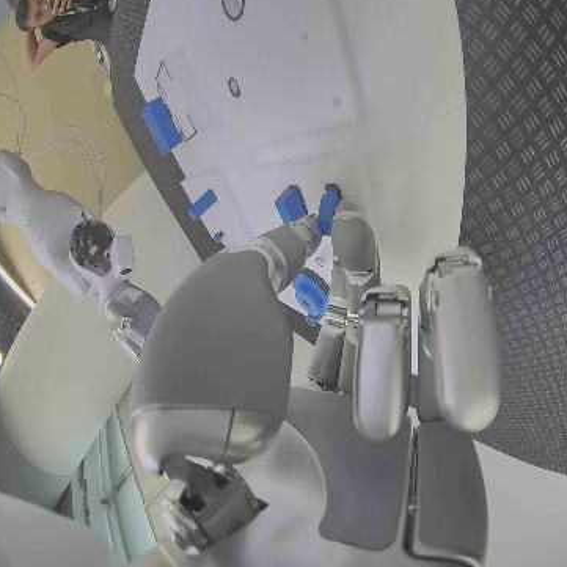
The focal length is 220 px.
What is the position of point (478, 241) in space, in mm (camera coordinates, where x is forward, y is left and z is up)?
(85, -108, 18)

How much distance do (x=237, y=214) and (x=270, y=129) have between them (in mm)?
138

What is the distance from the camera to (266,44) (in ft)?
0.29

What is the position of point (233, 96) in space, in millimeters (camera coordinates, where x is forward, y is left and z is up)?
(131, 39, 111)

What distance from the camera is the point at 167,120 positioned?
8.62 inches

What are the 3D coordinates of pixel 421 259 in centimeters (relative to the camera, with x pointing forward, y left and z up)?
(11.7, -8.9, 1.1)

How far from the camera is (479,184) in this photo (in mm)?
70

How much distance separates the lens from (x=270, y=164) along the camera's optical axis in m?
0.16

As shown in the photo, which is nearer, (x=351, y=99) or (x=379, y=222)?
(x=351, y=99)

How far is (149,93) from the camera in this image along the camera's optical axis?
228mm

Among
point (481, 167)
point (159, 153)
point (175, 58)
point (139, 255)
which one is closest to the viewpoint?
point (481, 167)

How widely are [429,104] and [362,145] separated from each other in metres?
0.04

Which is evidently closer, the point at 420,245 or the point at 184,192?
the point at 420,245

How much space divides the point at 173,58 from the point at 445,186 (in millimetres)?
227

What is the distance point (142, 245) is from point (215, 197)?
4.870 ft

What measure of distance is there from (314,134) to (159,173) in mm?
490

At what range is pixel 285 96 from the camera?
0.341 ft

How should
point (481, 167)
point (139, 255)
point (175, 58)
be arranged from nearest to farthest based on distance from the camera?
point (481, 167) → point (175, 58) → point (139, 255)

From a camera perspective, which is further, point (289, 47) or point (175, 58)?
point (175, 58)

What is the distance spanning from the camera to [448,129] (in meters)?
0.06

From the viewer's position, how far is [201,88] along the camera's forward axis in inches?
6.08

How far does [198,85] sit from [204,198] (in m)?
0.11

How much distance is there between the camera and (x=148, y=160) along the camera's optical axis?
0.46 m
